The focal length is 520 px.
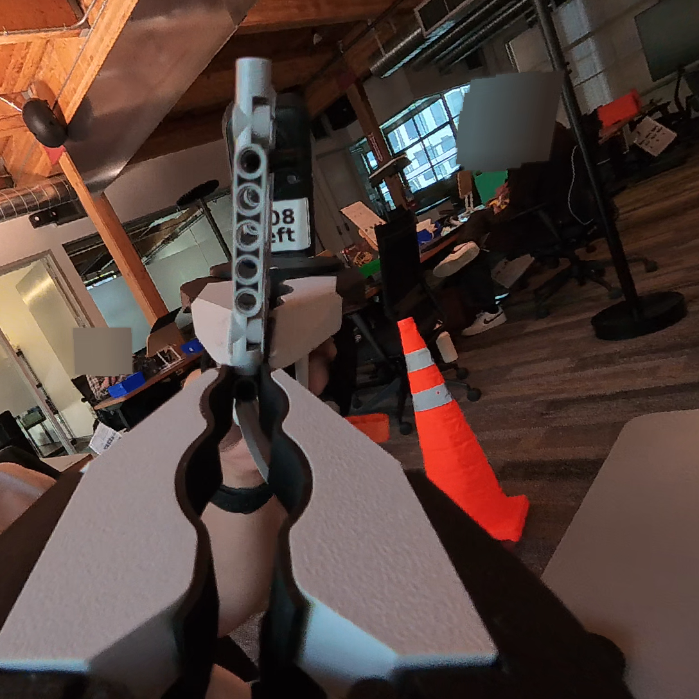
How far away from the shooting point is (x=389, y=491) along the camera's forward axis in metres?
0.090

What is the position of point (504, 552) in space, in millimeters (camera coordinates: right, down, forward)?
(22, 31, 81)

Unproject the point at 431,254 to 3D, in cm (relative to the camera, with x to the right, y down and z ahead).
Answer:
(46.0, -58.1, 366.8)

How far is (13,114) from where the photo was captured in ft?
14.498

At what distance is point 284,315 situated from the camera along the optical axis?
186 mm

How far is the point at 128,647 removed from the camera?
0.187ft

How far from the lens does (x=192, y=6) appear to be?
3.348 metres

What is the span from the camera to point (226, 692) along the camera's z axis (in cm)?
37.5

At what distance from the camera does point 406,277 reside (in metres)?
2.835

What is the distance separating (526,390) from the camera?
2.701m

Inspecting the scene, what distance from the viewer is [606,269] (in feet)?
13.185

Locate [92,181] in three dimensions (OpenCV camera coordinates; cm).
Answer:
(-248.2, -155.9, 471.3)
